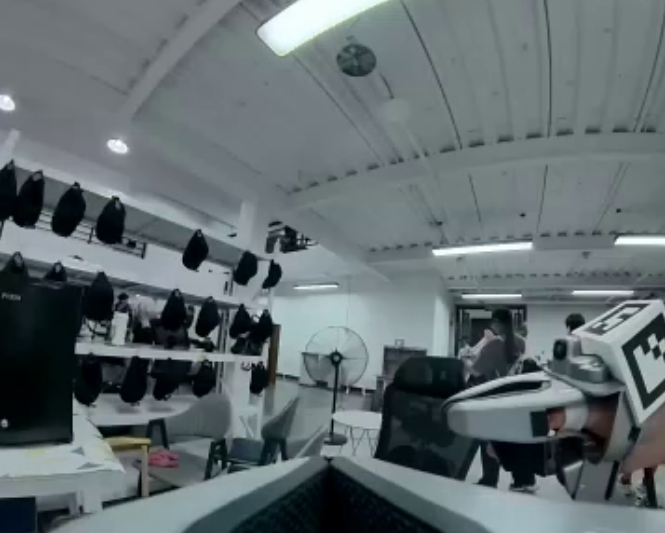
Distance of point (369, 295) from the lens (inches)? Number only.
225.0

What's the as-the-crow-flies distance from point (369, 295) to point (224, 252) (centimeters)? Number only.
393.0

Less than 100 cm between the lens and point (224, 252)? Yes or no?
no

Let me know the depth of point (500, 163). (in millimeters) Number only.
2083

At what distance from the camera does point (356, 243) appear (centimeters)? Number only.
476.4

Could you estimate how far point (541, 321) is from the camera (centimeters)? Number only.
492.8

